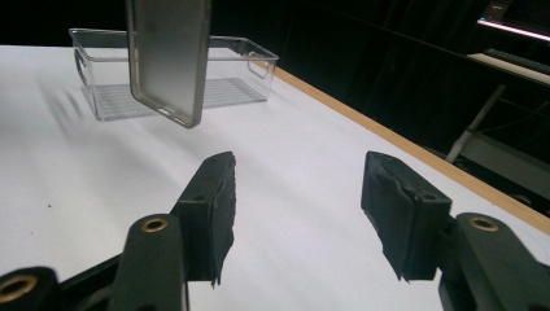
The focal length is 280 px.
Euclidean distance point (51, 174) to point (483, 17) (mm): 1716
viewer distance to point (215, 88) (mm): 398
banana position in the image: No banana in this image
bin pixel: (214, 64)
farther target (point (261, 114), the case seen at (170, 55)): point (261, 114)
